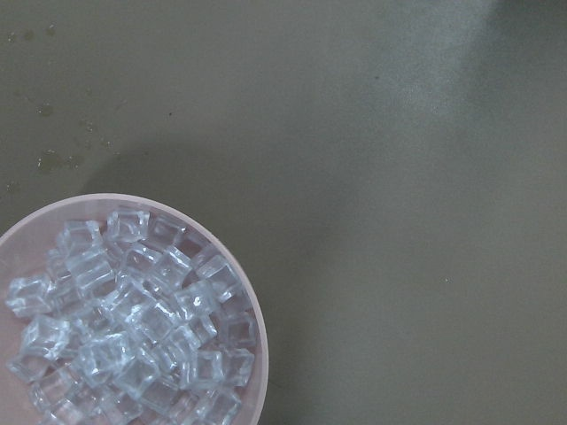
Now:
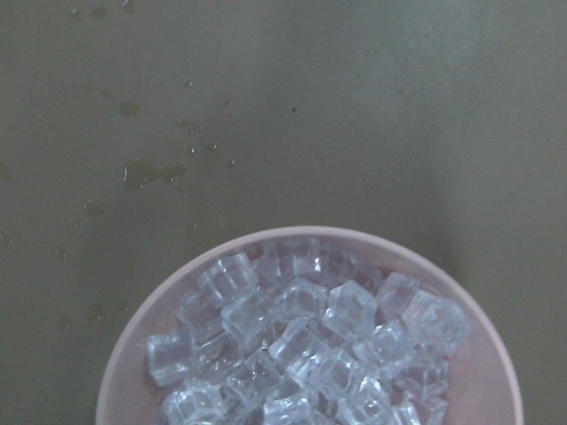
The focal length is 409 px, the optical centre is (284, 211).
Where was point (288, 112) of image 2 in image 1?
[166, 116]
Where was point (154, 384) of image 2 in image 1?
[14, 314]
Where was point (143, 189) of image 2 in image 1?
[51, 173]
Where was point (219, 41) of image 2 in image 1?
[116, 58]
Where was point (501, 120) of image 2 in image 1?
[341, 128]
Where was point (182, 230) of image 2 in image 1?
hidden
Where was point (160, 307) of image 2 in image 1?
[19, 255]
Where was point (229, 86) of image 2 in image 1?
[122, 94]
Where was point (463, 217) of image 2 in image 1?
[306, 208]
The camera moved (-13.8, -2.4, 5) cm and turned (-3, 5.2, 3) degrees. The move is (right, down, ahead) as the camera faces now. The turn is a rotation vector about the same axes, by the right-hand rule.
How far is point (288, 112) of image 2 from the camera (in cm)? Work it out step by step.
Match in image 1: (166, 116)
Lens distortion: small
Without the rotation = (166, 116) rotated by (3, -5.2, -3) degrees = (117, 97)
Disparity in x = 117 - 288 = -171 px
Pixels from centre = 117 - 284 = -167 px
Depth = (focal length * move right - pixels from centre * move ahead) / disparity = (409 * (-13.8) - (-167) * 5) / (-171) = (-5644.2 - (-835)) / (-171) = -4809.2 / (-171) = 28.1 cm
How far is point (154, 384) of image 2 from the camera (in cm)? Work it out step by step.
Match in image 1: (14, 314)
Lens distortion: small
Without the rotation = (14, 314) rotated by (3, -5.2, -3) degrees = (-33, 313)
Disparity in x = -33 - 154 = -187 px
Pixels from centre = -33 - 284 = -317 px
Depth = (focal length * move right - pixels from centre * move ahead) / disparity = (409 * (-13.8) - (-317) * 5) / (-187) = (-5644.2 - (-1585)) / (-187) = -4059.2 / (-187) = 21.7 cm
